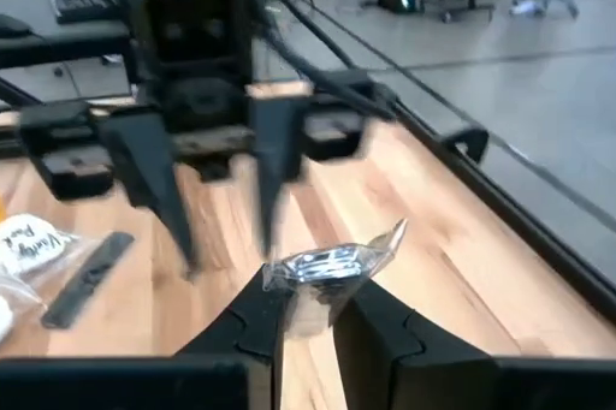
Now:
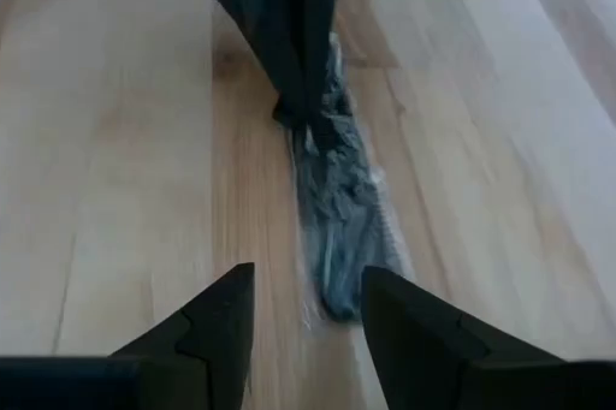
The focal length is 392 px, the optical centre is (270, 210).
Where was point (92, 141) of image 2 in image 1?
[103, 324]
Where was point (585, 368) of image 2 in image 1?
on the gripper
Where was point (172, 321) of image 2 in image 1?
on the gripper
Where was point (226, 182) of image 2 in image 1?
[158, 331]
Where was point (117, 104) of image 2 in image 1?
[112, 307]
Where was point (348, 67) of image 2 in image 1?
[212, 272]
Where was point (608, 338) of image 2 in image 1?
[309, 365]
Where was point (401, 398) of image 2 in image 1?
on the gripper
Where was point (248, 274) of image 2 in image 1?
on the gripper
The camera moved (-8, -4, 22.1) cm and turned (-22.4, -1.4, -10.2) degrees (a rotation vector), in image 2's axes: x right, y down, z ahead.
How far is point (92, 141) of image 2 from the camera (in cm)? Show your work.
In image 1: (103, 324)
Lens distortion: small
Corrected for the turn = (103, 324) rotated by (22.4, 1.4, 10.2) degrees = (114, 139)
Parallax in x = 114 - 92 = 22 px
Pixels from centre = 114 - 270 = -156 px
Depth = (focal length * move right - pixels from centre * move ahead) / parallax = (392 * (-8) - (-156) * 22.1) / 22 = (-3136 - (-3447.6)) / 22 = 311.6 / 22 = 14.2 cm
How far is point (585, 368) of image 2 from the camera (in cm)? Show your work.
In image 1: it moves with the camera, so can't triangulate
Depth by eye ~ 3.9 cm
